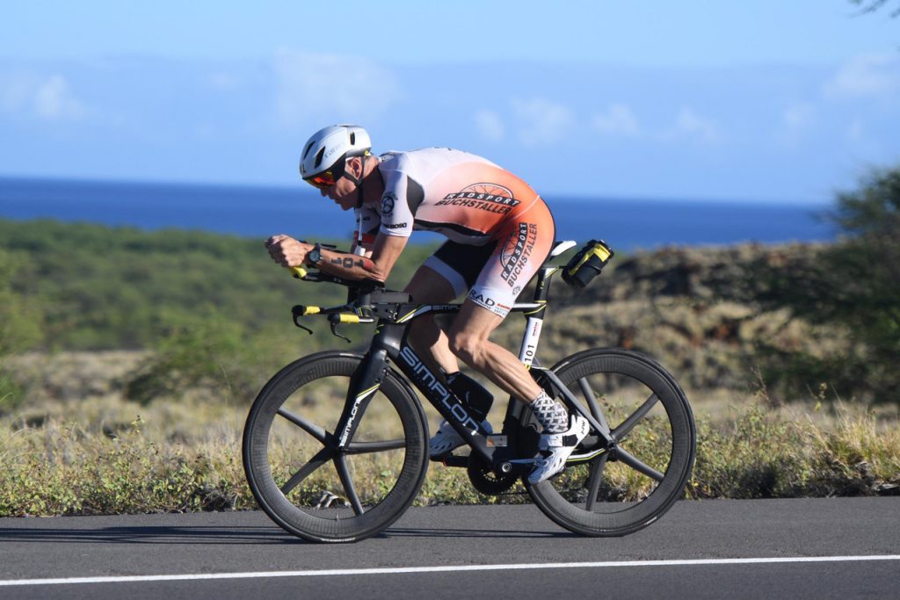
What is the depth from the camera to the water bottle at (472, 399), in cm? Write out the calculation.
Edges: (448, 374), (485, 420)
Actual size across the line of sight ≈ 29.8 cm
Size in pixels = √((485 − 448)² + (420 − 374)²) = 59 px
Focal length ≈ 2500 px
Depth = focal length × actual size / size in pixels = 2500 × 29.8 / 59 = 1262.7 cm
